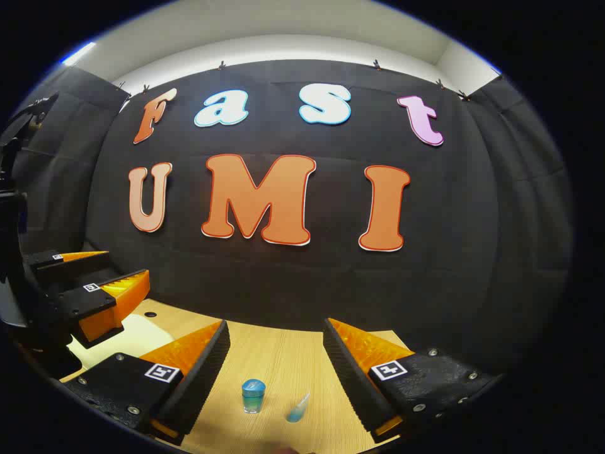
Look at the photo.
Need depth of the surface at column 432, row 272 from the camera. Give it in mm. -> It's roughly 589 millimeters from the lens.
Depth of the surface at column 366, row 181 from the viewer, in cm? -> The camera is 58.9 centimeters from the surface at column 366, row 181.
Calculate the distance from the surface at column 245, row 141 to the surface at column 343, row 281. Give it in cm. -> ~59.7 centimeters
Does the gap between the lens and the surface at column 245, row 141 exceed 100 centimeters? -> no
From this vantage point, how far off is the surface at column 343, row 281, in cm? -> 59.3 centimeters, roughly.
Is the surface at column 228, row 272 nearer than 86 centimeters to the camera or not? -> yes
